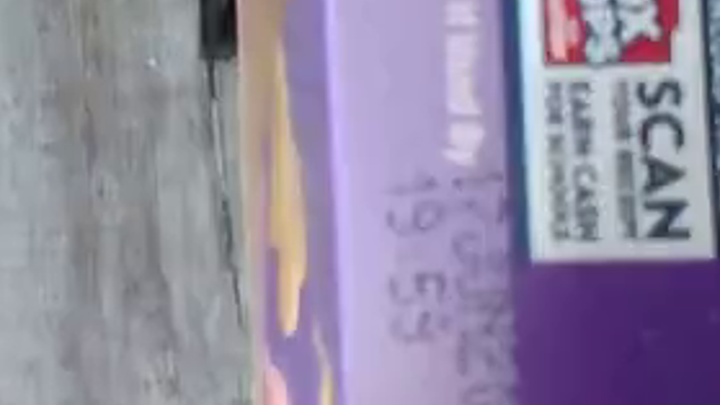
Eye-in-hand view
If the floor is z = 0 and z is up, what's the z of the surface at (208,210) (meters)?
Approximately 0.000 m
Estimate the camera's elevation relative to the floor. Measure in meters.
Approximately 0.389 m
